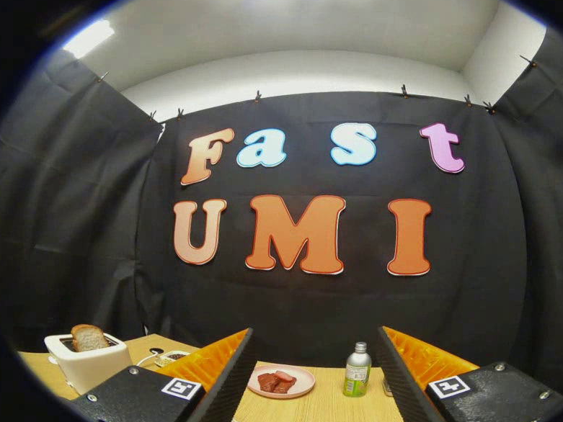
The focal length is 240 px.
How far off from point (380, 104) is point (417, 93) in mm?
296

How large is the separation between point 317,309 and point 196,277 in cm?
53.9

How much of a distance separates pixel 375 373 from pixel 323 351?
0.711 ft

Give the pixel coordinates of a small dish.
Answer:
(169,358)

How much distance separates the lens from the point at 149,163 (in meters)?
1.275

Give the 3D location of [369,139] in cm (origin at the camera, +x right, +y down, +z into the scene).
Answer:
(35.9, -36.0, 91.8)

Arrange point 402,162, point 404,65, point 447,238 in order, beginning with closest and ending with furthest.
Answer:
1. point 447,238
2. point 402,162
3. point 404,65

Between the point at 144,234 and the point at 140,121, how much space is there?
0.840 metres

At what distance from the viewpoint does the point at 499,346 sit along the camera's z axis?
455mm

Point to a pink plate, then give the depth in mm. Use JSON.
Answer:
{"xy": [300, 392], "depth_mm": 417}

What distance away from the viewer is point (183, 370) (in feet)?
0.264

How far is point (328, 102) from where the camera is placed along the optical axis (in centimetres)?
107.4

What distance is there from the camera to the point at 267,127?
43.75 inches

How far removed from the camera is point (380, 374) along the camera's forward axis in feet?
1.686

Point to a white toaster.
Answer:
(88,364)

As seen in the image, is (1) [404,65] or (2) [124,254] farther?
(1) [404,65]

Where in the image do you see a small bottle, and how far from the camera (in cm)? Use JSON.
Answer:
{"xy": [358, 371], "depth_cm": 39.7}

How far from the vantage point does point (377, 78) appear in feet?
3.651

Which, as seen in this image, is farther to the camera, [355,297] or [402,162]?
[402,162]

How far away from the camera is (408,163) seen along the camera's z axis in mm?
830

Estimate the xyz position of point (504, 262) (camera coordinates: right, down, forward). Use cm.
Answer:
(82.0, 19.8, 56.9)
